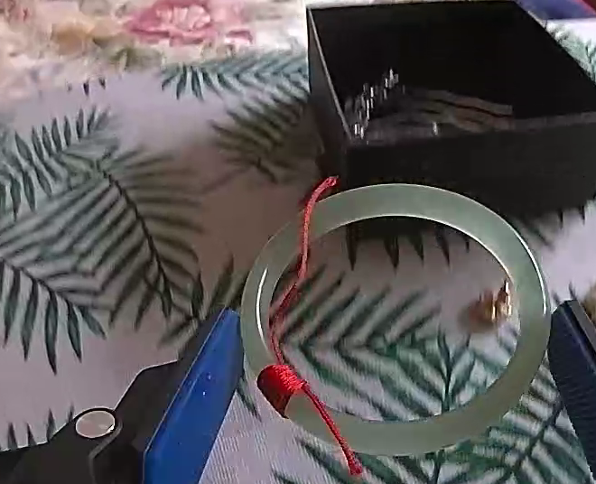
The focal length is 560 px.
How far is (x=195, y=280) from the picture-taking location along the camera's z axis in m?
0.24

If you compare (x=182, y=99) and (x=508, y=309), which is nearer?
(x=508, y=309)

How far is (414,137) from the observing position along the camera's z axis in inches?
8.04

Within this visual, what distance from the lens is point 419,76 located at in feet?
1.02

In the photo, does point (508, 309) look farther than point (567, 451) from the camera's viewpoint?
Yes

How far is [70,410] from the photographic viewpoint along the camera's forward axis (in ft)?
0.64

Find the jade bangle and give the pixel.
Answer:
[396,320]

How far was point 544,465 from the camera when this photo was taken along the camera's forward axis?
169mm

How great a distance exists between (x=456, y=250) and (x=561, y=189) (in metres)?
0.06

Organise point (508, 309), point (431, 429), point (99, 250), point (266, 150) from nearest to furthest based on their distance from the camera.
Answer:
point (431, 429), point (508, 309), point (99, 250), point (266, 150)

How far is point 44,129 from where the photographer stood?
0.32 meters

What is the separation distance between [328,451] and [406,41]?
227mm

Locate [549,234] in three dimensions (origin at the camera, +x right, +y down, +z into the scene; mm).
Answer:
(116, -2, 240)

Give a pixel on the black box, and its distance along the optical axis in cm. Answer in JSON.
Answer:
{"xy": [462, 107], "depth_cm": 26.7}

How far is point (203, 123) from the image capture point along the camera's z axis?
31.2 centimetres

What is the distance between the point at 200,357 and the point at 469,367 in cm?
13.0

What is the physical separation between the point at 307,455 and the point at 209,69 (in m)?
0.26

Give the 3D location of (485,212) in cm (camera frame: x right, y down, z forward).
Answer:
(4.7, -0.7, 13.3)

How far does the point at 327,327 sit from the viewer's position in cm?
21.7
